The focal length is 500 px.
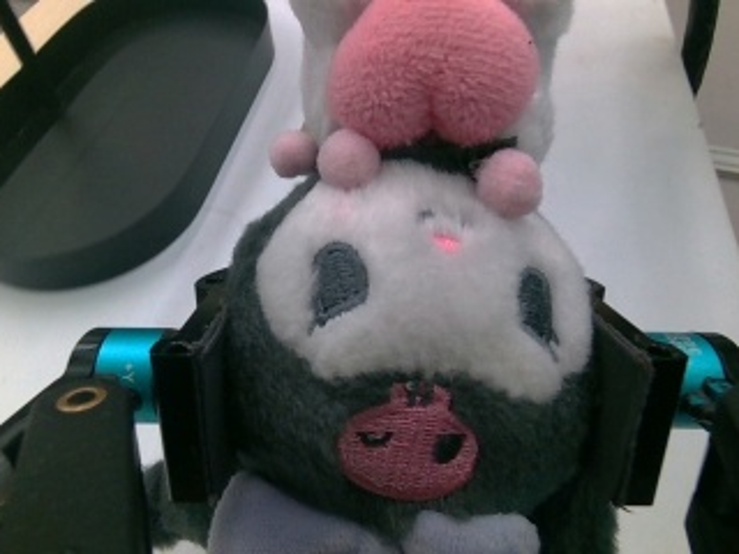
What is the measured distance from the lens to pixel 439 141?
65mm

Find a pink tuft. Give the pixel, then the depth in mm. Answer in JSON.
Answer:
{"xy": [437, 75], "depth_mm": 59}

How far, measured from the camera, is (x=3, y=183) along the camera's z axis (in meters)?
0.307

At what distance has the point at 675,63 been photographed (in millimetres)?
374

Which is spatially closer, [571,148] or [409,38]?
[409,38]

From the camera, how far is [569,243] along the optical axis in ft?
0.913

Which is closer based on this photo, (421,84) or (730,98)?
(421,84)

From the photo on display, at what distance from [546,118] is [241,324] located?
0.049 meters

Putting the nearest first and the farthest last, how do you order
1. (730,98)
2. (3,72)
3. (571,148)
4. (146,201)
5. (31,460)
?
(31,460), (146,201), (571,148), (3,72), (730,98)

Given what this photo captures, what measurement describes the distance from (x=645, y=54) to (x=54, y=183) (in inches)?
16.78

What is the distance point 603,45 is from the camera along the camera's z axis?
0.391m

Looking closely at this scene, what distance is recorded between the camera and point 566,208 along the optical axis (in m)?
0.293

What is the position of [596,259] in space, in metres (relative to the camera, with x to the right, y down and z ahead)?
(0.120, -0.009, 0.272)

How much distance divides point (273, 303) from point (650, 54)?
42.4cm

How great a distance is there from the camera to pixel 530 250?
0.064 meters

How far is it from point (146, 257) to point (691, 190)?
314mm

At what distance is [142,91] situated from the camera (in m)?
0.362

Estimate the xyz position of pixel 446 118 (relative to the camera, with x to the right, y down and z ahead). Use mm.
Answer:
(9, -19, 62)
